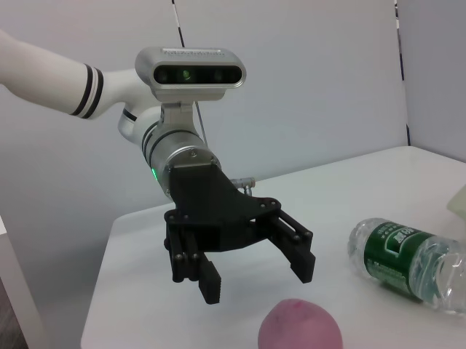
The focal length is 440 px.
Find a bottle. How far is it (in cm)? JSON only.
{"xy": [421, 263], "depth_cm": 38.3}
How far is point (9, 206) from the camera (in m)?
0.804
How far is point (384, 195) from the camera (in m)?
0.672
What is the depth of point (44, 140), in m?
0.784
